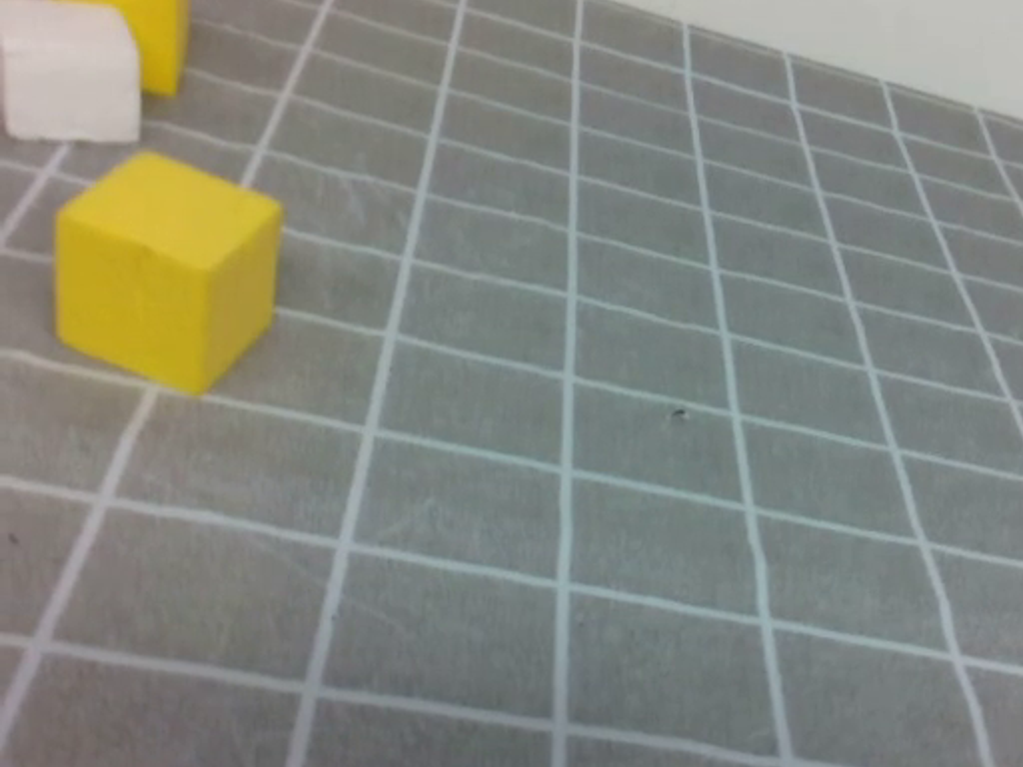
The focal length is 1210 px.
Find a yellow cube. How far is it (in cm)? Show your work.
Position in the image: (166, 248)
Edge pixels: (56, 228), (270, 312)
Apparent size = sqrt((270 - 56)**2 + (312 - 228)**2) = 230 px
Real size ~ 5.3 cm
Depth = focal length * real size / apparent size = 1210 * 5.3 / 230 = 27.9 cm
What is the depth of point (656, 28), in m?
0.542
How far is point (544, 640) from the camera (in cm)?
25.9
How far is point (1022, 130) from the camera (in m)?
0.586
